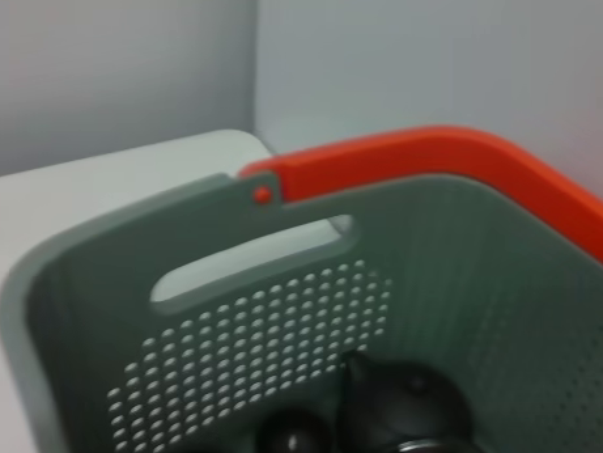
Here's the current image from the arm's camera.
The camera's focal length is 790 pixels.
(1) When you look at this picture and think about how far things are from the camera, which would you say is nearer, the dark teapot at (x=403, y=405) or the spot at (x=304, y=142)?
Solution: the dark teapot at (x=403, y=405)
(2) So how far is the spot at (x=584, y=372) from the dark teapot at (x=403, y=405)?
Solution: 9.9cm
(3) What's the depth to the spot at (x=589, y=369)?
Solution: 40.6cm
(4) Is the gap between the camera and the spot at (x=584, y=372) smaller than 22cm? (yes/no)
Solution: no
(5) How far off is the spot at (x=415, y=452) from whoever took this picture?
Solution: 40.5cm
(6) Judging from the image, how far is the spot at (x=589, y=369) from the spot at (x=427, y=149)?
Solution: 14.3cm
